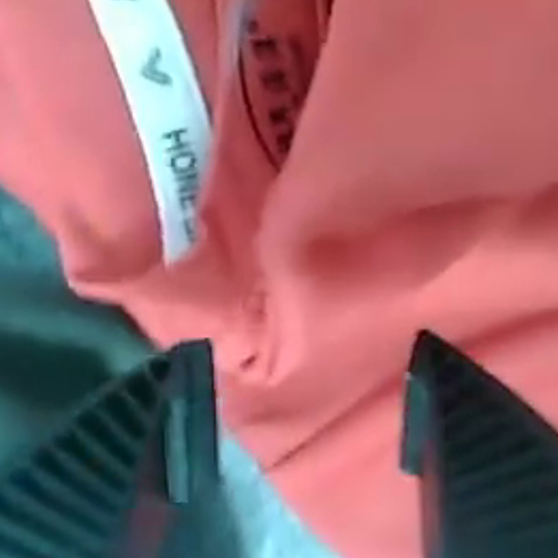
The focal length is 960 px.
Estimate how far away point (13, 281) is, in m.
0.154
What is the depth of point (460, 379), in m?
0.119
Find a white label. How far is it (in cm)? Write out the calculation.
Position in the image: (114, 11)
Endpoints: (101, 33), (172, 8)
Size in the image = √((172 − 101)² + (33 − 8)²) = 75 px
Actual size ≈ 1.0 cm
Distance from the camera = focal length × actual size / size in the image = 960 × 1.0 / 75 = 12.8 cm
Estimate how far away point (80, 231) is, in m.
0.144
